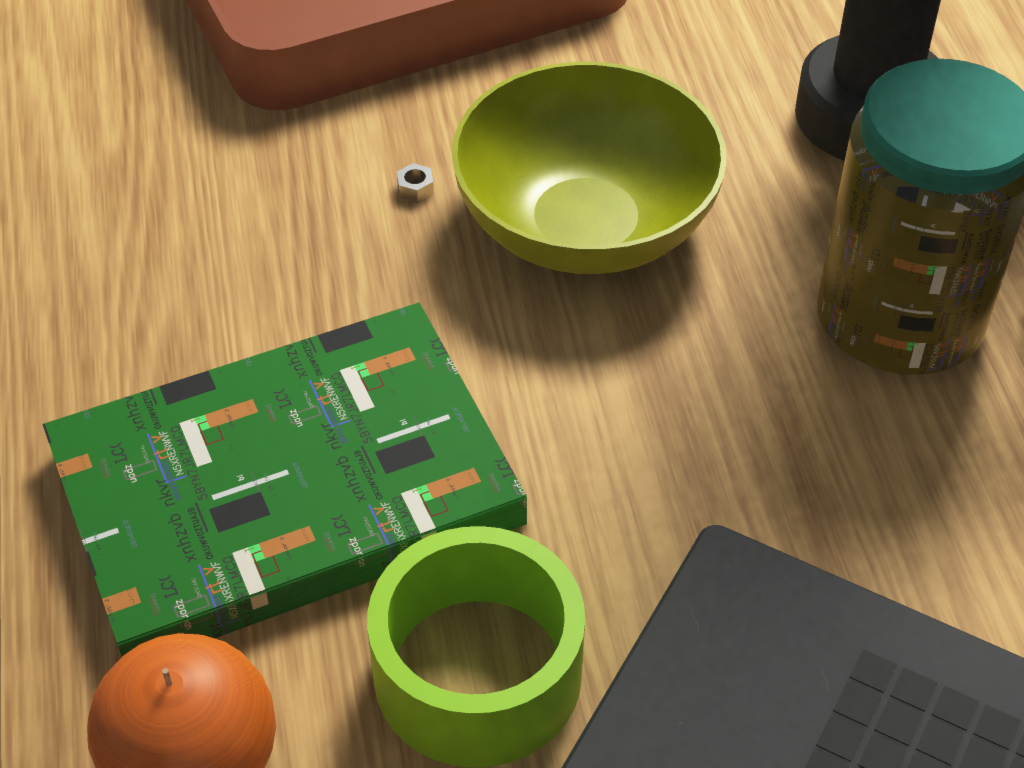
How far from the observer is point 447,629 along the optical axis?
31.05 inches

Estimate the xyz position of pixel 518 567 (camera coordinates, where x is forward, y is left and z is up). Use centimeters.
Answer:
(76.8, -0.3, -8.2)

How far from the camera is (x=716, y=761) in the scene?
0.73 meters

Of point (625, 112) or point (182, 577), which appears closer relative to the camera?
point (182, 577)

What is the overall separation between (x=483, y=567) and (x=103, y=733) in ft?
0.60

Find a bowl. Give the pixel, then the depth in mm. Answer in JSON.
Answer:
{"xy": [588, 165], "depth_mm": 978}

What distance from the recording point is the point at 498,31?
1.04m

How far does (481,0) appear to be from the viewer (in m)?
1.02

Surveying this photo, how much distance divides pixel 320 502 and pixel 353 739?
0.12 m

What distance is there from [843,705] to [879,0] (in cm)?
38.7

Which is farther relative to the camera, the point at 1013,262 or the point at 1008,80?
the point at 1013,262

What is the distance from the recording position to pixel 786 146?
3.268ft

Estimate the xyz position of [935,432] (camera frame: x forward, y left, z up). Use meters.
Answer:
(0.862, -0.212, -0.024)

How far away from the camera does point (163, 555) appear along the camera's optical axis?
0.79m

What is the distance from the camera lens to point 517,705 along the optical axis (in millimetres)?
710

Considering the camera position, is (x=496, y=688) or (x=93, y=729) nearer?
(x=93, y=729)

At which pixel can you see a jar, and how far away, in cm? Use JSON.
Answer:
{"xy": [925, 216], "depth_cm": 79.4}

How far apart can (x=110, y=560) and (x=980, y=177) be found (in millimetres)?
432

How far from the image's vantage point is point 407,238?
0.95 m
